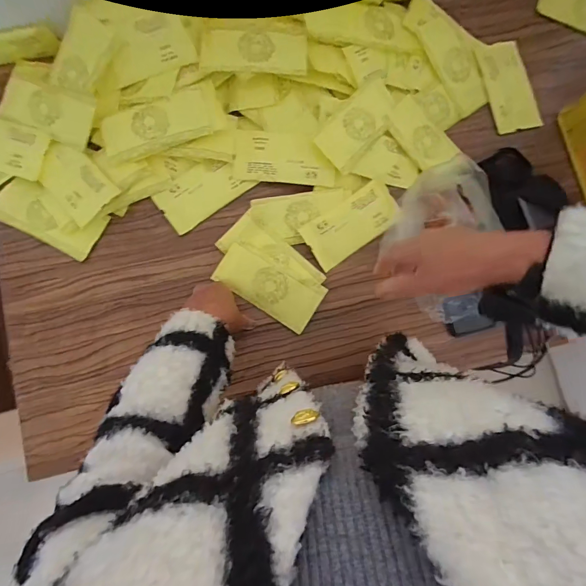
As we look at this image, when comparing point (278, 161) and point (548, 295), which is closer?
point (548, 295)

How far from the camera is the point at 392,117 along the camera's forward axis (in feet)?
2.114

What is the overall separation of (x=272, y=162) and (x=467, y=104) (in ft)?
1.252

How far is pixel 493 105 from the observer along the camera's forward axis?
69.7cm

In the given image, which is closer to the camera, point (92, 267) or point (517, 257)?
point (517, 257)

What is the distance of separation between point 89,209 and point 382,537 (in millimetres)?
623

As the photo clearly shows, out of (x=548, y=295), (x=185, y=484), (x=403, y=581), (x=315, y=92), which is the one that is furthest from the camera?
(x=315, y=92)

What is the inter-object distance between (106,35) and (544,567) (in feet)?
2.596

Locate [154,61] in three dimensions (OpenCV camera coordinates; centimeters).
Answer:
(-23.3, -38.8, 61.5)

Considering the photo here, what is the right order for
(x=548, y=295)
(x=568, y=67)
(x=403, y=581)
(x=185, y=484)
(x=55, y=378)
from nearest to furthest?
1. (x=403, y=581)
2. (x=185, y=484)
3. (x=548, y=295)
4. (x=55, y=378)
5. (x=568, y=67)

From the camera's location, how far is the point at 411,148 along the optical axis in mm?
655

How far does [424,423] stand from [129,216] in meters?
0.577

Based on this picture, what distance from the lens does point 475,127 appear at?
696mm

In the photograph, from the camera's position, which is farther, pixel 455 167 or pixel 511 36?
pixel 511 36

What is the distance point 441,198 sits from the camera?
0.527 meters

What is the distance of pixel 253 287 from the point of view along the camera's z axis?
24.03 inches

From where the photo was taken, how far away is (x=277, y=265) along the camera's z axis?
61.6 cm

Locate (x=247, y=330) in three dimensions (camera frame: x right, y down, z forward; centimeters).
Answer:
(-7.7, 6.3, 61.3)

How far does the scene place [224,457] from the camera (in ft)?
0.817

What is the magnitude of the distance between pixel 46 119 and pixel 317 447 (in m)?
0.692

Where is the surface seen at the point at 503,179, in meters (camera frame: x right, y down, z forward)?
(0.352, -0.190, 0.616)

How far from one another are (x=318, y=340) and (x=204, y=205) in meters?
0.304

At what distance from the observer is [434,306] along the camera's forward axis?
57.3cm
